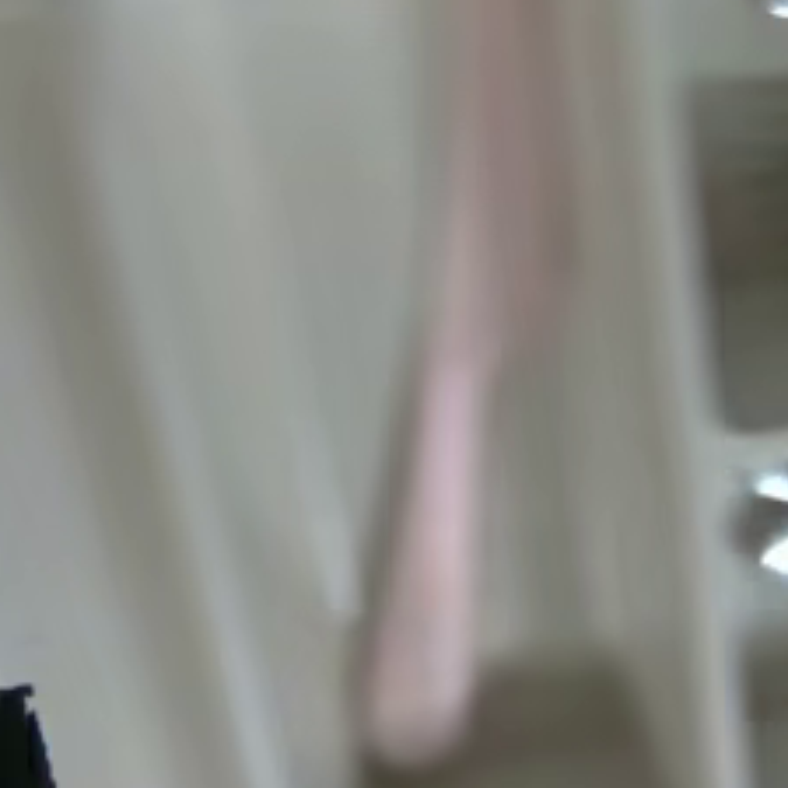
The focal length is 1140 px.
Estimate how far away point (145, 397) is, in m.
0.227
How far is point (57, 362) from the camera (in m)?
0.224
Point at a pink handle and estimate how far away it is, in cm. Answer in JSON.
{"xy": [418, 695], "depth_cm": 24.7}
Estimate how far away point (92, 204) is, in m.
0.215
